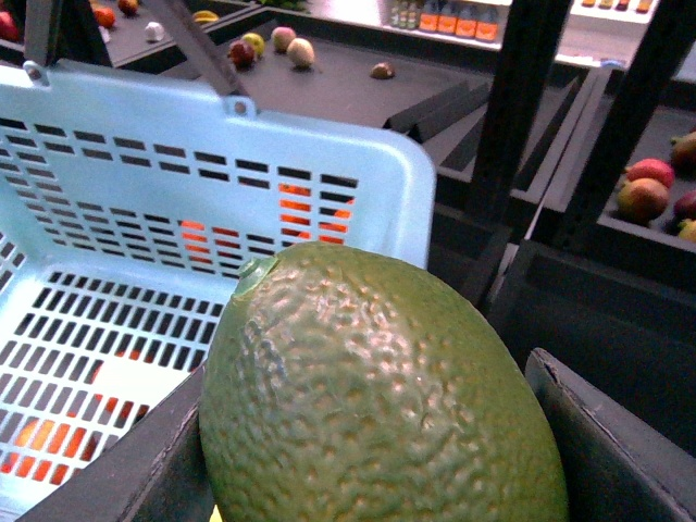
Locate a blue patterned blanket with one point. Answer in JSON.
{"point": null}
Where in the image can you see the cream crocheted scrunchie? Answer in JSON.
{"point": null}
depth from camera for the point at (395, 145)
(Unit: inches) Roughly is fine. Answer in JSON.
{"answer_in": 11}
Depth check: which is nearer the camera, the point at (538, 206) or the avocado at (370, 392)? Answer in JSON.
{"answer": "avocado at (370, 392)"}
how far away is the point at (531, 384) from the camera in this shot
(Unit: inches) Roughly is fine. Answer in JSON.
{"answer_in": 4}
